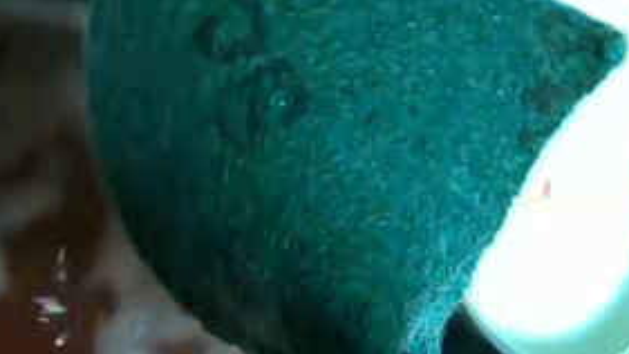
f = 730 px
Q1. the spot at 52,269 vs the sponge at 316,155, which is further away
Return JSON.
A1. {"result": "spot at 52,269"}

Q2. Of the two, the spot at 50,54 and the spot at 468,243, which is closest to the camera? Return JSON.
A2. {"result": "spot at 468,243"}

Q3. How far off is the spot at 554,305 from whoever took this picture? Report lengths in m. Roughly is fine. Return JSON.
A3. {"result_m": 0.30}

Q4. Where along the depth axis is the spot at 238,52, counting from the camera? Report lengths in m. Roughly is fine. Return JSON.
A4. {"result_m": 0.09}

Q5. I'd like the distance from the camera to the spot at 251,261. Report lengths in m. Roughly is fine. Return JSON.
A5. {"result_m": 0.09}

Q6. Say how far the spot at 50,54 is from the sponge at 316,155. Report lengths in m. Roughly is fine. Return JSON.
A6. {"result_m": 0.16}

Q7. How far into the scene is the spot at 464,66, counting from the camera? Report lengths in m. Roughly is fine. Return JSON.
A7. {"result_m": 0.09}

